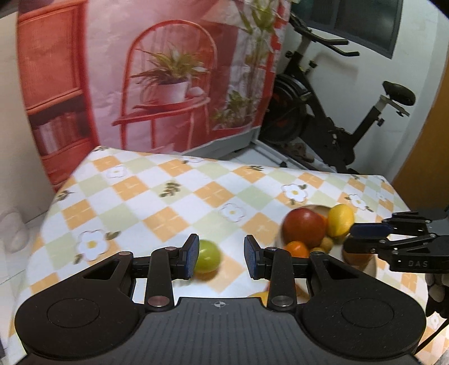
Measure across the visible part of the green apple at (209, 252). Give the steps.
Physical size ≈ 4.1 cm
Edge pixels: (205, 273), (212, 241)
Size in the image = √((212 - 205)² + (273 - 241)²) = 33 px
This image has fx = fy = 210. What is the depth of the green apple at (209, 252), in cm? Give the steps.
Distance = focal length × physical size / size in the image = 210 × 4.1 / 33 = 26.1 cm
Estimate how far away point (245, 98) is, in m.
1.058
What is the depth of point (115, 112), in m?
0.606
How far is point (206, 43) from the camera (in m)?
0.680
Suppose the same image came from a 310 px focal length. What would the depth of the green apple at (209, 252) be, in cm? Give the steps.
Distance = focal length × physical size / size in the image = 310 × 4.1 / 33 = 38.5 cm
